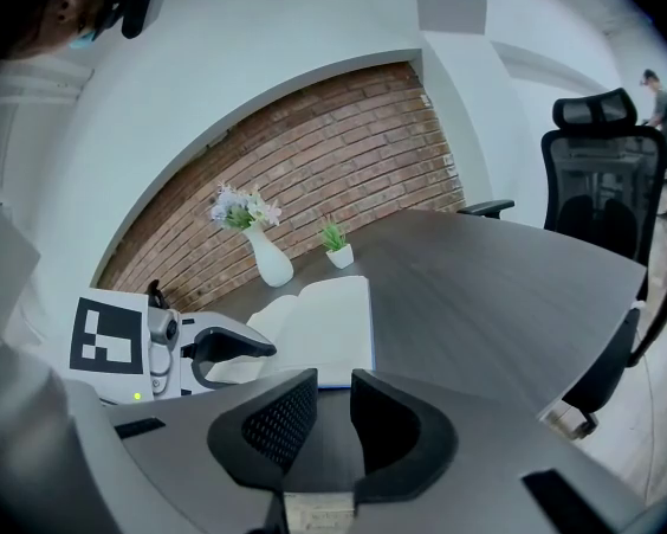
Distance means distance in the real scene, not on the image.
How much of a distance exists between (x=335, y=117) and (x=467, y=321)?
34.87 inches

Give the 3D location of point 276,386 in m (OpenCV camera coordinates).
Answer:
(-0.027, 0.056, 0.072)

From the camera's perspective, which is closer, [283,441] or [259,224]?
[283,441]

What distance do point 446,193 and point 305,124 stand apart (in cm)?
72.9

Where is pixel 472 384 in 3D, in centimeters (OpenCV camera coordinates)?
(10.6, 8.7, 9.8)

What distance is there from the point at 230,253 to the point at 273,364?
788 millimetres

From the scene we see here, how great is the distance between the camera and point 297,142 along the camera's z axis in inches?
27.36

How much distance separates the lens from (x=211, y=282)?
2.843ft

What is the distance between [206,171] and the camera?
2.295ft

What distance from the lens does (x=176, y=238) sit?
0.784m

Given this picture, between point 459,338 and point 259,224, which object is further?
point 259,224

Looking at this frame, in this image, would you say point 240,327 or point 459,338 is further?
point 240,327

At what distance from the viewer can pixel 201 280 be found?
2.819 feet

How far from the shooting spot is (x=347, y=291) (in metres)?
0.306

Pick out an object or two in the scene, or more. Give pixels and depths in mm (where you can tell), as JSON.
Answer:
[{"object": "black office chair", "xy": [601, 186]}, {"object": "book", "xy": [318, 317], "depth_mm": 264}, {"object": "small potted plant", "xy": [337, 253], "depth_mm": 429}]

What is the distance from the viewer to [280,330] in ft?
0.897

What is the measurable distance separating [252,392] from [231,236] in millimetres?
897

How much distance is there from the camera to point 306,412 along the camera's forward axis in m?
0.084
